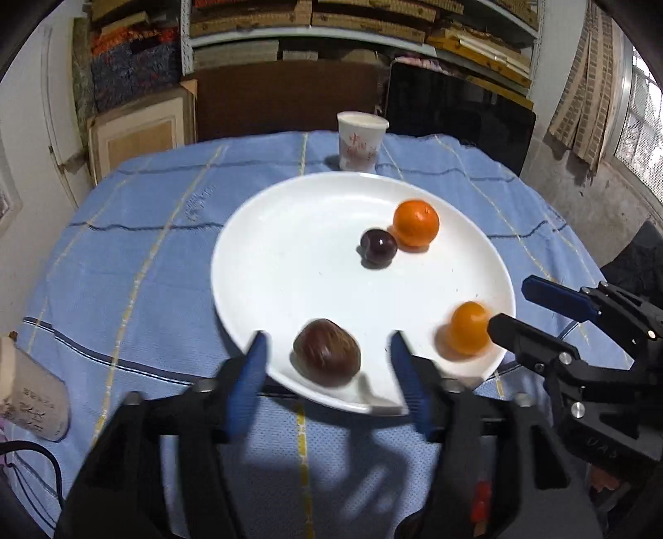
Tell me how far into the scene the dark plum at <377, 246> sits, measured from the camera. Maybe 210 mm.
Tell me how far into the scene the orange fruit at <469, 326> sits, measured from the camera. 147 mm or so.
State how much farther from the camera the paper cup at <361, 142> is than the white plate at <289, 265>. Around 91 mm deeper.
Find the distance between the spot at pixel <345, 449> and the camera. Roughly 130 mm.
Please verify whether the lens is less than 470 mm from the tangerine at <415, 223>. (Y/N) Y
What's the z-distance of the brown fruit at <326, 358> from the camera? It's about 132 mm away.
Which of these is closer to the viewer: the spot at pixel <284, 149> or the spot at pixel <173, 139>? The spot at pixel <284, 149>, I think.
